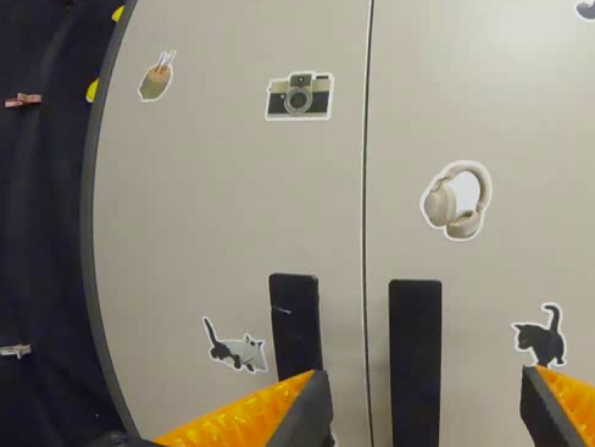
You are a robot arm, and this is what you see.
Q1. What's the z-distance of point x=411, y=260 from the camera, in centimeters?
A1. That's 23.4 cm.

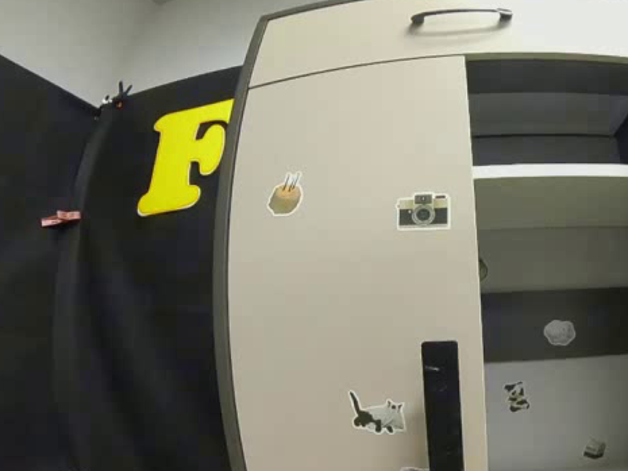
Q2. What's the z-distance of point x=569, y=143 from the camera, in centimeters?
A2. That's 63.3 cm.

